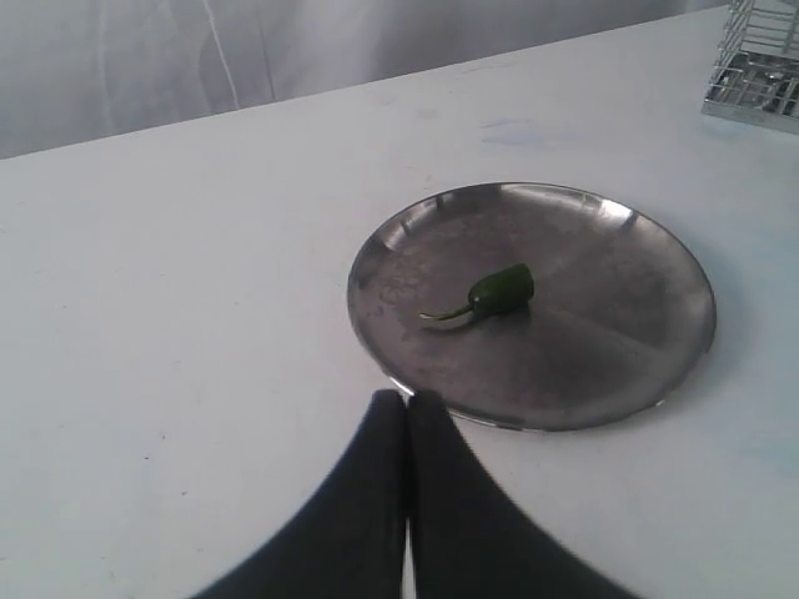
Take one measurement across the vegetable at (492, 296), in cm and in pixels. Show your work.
Real size ≈ 7.5 cm
Edges: (435, 320), (532, 280)
Size in pixels = sqrt((532 - 435)^2 + (320 - 280)^2) = 105 px
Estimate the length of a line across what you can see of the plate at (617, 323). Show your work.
Real size ≈ 25.1 cm
Edges: (348, 306), (714, 306)
Size in pixels = 714 - 348 = 366 px
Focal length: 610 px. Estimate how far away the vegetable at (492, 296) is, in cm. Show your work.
Depth = focal length * real size / size in pixels = 610 * 7.5 / 105 = 43.6 cm
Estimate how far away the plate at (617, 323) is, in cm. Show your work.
Depth = focal length * real size / size in pixels = 610 * 25.1 / 366 = 41.8 cm
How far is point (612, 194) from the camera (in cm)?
56.2
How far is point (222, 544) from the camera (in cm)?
32.4
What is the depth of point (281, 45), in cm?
78.0
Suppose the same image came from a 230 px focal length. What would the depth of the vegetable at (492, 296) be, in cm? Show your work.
Depth = focal length * real size / size in pixels = 230 * 7.5 / 105 = 16.4 cm
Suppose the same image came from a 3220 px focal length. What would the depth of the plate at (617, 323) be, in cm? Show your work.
Depth = focal length * real size / size in pixels = 3220 * 25.1 / 366 = 220.8 cm
